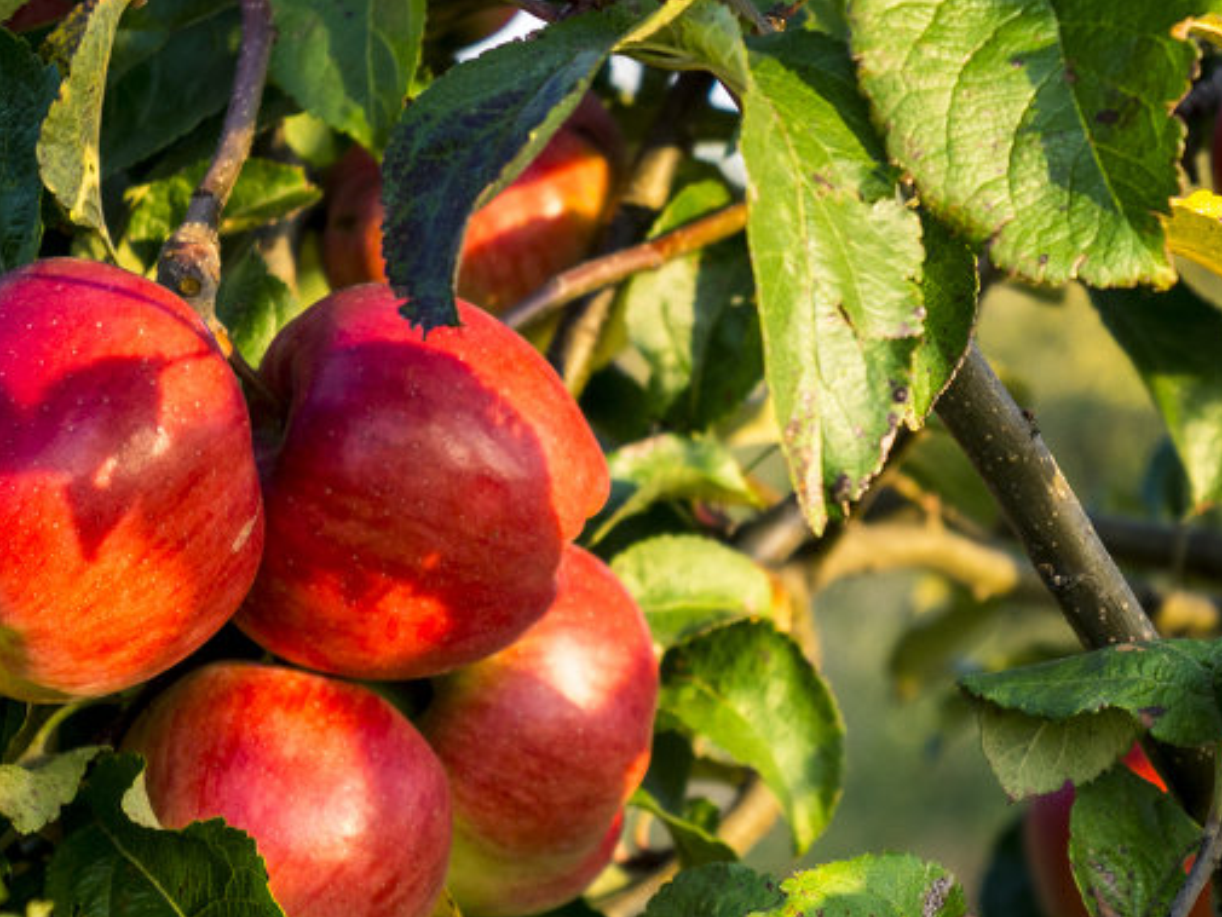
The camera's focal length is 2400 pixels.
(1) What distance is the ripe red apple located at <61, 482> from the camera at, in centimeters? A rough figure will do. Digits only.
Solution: 40
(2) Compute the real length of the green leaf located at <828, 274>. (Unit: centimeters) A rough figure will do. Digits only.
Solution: 7
